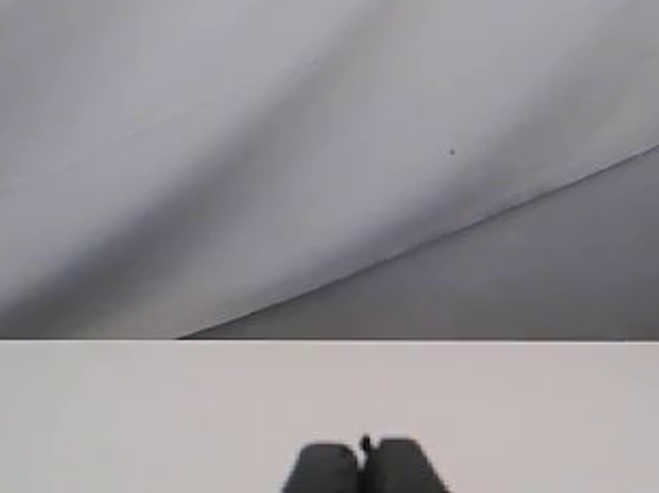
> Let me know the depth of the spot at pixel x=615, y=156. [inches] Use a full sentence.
The camera's distance to the spot at pixel x=615, y=156 comes out to 33.6 inches.
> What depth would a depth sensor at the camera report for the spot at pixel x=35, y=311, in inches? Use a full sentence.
In camera coordinates, the spot at pixel x=35, y=311 has a depth of 33.2 inches.
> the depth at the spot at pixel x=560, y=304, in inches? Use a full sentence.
The spot at pixel x=560, y=304 has a depth from the camera of 35.6 inches.
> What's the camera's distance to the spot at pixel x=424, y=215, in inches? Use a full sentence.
The spot at pixel x=424, y=215 sits 33.8 inches from the camera.
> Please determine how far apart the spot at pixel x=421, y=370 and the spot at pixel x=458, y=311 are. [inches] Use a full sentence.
Measured point to point, the spot at pixel x=421, y=370 and the spot at pixel x=458, y=311 are 9.2 inches apart.
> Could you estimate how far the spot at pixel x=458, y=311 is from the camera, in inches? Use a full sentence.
The spot at pixel x=458, y=311 is at a depth of 35.2 inches.
